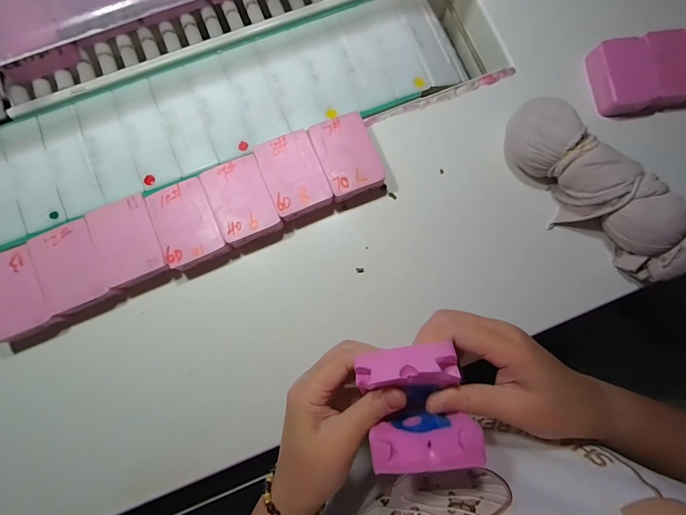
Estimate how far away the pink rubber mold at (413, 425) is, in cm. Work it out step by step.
Edges: (408, 345), (434, 472)
True size ≈ 8.6 cm
Apparent size = √((434 − 408)² + (472 − 345)²) = 130 px
Focal length ≈ 340 px
Distance from the camera = focal length × true size ÷ apparent size = 340 × 8.6 ÷ 130 = 22.5 cm
